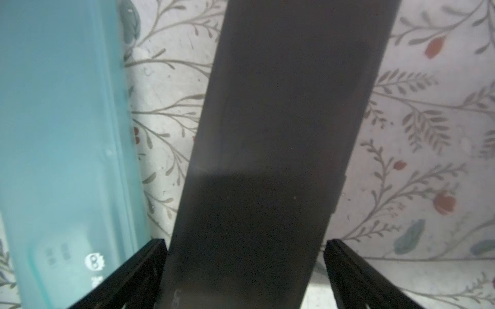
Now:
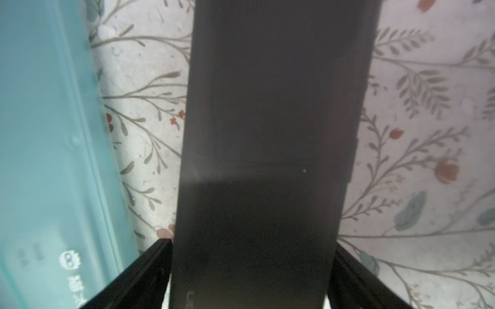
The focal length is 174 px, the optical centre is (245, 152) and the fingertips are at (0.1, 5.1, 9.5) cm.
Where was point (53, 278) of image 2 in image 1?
[78, 277]
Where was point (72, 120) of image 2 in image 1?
[105, 130]
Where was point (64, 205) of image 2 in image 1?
[93, 210]
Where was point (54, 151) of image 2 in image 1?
[87, 159]
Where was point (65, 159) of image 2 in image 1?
[95, 165]
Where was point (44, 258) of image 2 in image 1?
[71, 258]
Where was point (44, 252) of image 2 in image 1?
[71, 253]
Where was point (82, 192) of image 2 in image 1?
[110, 198]
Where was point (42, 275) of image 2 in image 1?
[67, 273]
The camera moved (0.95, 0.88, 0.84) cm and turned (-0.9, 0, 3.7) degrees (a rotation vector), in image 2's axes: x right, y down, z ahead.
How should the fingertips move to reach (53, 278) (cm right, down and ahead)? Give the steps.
In image 1: (78, 277)
Lens distortion: small
Without the rotation = (78, 277) rotated by (0.9, 0, -3.7) degrees = (88, 283)
Parallax in x = 88 - 53 = 35 px
Pixels from centre = 88 - 245 = -157 px
Depth = (focal length * move right - pixels from centre * move ahead) / parallax = (174 * 0.95 - (-157) * 0.84) / 35 = (165.3 - (-131.88)) / 35 = 297.18 / 35 = 8.5 cm
Right of the camera ~ -9.4 cm
Down from the camera ~ 5.8 cm
From the fingertips = (right, down, depth) - fingertips = (-9.4, 5.8, 8.5) - (0.1, 5.1, 9.5) = (-9.5, 0.7, -1.0) cm
Between the fingers? no
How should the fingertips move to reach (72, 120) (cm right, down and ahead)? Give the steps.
In image 1: (105, 130)
Lens distortion: small
Without the rotation = (105, 130) rotated by (0.9, 0, -3.7) degrees = (104, 136)
Parallax in x = 104 - 72 = 32 px
Pixels from centre = 104 - 245 = -141 px
Depth = (focal length * move right - pixels from centre * move ahead) / parallax = (174 * 0.95 - (-141) * 0.84) / 32 = (165.3 - (-118.44)) / 32 = 283.74 / 32 = 8.9 cm
Right of the camera ~ -9.0 cm
Down from the camera ~ -1.5 cm
From the fingertips = (right, down, depth) - fingertips = (-9.0, -1.5, 8.9) - (0.1, 5.1, 9.5) = (-9.1, -6.6, -0.6) cm
Between the fingers? no
